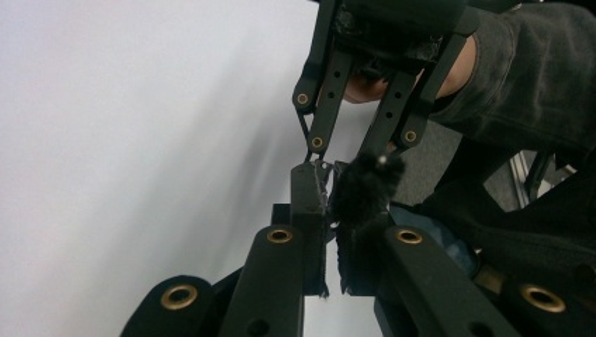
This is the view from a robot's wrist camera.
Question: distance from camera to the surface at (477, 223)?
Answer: 367 millimetres.

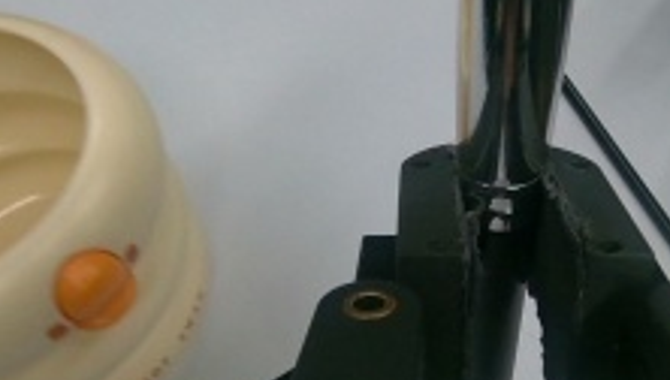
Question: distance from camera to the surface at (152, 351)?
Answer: 211 millimetres.

